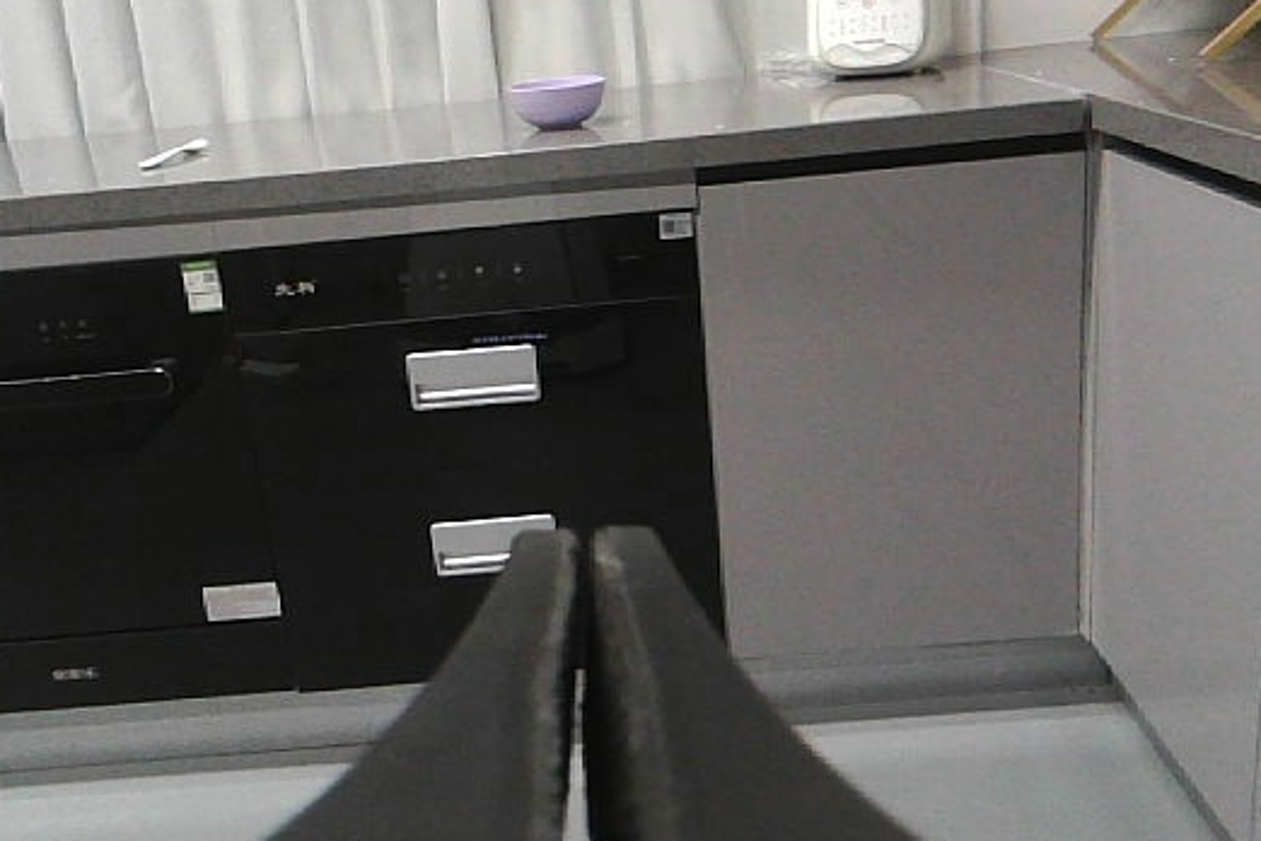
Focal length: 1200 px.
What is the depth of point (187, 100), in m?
2.039
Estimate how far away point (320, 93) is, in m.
2.016
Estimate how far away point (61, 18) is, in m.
2.005
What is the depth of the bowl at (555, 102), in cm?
152.0
